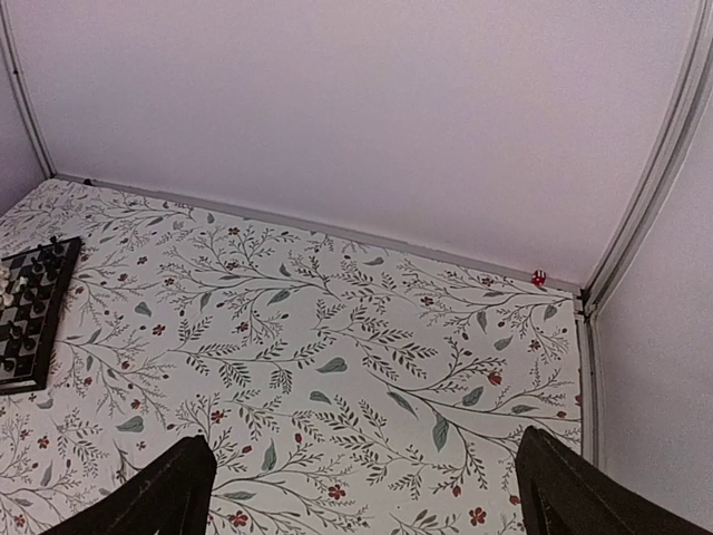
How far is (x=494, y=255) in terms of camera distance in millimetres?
523

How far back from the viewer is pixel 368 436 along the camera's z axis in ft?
1.085

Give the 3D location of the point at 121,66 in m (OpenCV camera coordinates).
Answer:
(-0.394, -0.330, 0.490)

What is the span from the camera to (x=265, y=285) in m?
0.466

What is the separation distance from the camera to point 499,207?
0.470m

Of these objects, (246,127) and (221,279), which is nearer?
(221,279)

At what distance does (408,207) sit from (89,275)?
1.574ft

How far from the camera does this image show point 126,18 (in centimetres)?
42.6

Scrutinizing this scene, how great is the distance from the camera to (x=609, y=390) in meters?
0.372

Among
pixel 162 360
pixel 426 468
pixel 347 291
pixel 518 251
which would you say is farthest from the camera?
pixel 518 251

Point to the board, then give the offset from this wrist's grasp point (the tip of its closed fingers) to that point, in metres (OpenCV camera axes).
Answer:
[28, 323], offset (-0.445, 0.027, 0.279)

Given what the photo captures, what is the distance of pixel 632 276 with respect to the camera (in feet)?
1.304

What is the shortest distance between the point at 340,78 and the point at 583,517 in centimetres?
46.3

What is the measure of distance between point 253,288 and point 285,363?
4.76 inches

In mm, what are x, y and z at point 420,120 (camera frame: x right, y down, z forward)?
(74, -172, 429)

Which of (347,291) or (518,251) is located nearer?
(347,291)

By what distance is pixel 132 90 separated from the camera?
517mm

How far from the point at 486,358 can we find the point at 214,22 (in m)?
0.538
